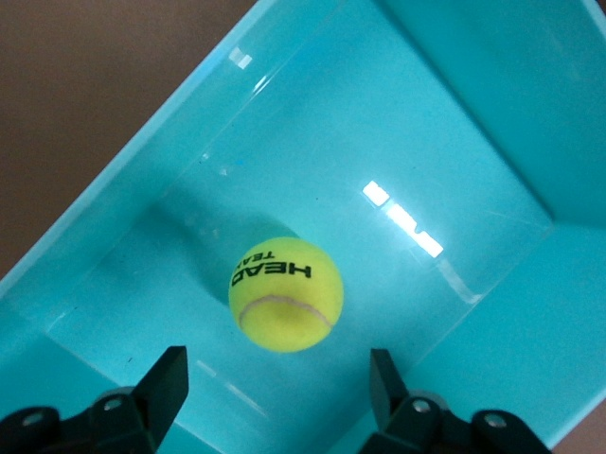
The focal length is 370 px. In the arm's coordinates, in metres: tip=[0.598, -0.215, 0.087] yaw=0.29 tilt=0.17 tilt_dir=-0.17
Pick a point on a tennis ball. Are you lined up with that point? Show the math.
Tennis ball: at (285, 286)
Going straight down, the gripper lands at: (276, 339)
Offset right in the image ≈ 0.005 m
Offset up in the image ≈ 0.028 m
Image right, in the arm's axes = (cos(yaw), sin(yaw)) = (cos(0.29), sin(0.29)) = (0.958, 0.286)
Image up, in the arm's axes = (-sin(yaw), cos(yaw)) = (-0.286, 0.958)
Move = offset right · image right + offset up · image up = 0.005 · (0.958, 0.286) + 0.028 · (-0.286, 0.958) = (-0.003, 0.028) m
Target = tip + move = (0.598, -0.215) + (-0.003, 0.028) = (0.595, -0.187) m
Distance to move = √((-0.003)² + 0.028²) = 0.028 m
Lined up (within 0.02 m)? 0.028 ≥ 0.02, so no
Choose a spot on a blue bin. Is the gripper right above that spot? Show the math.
Blue bin: at (419, 137)
Going straight down, the gripper lands at: (276, 339)
Offset right in the image ≈ 0.105 m
Offset up in the image ≈ 0.102 m
Image right, in the arm's axes = (cos(yaw), sin(yaw)) = (cos(0.29), sin(0.29)) = (0.958, 0.286)
Image up, in the arm's axes = (-sin(yaw), cos(yaw)) = (-0.286, 0.958)
Move = offset right · image right + offset up · image up = 0.105 · (0.958, 0.286) + 0.102 · (-0.286, 0.958) = (0.071, 0.128) m
Target = tip + move = (0.598, -0.215) + (0.071, 0.128) = (0.669, -0.087) m
Distance to move = √(0.071² + 0.128²) = 0.146 m
Lined up (within 0.02 m)? 0.146 ≥ 0.02, so no
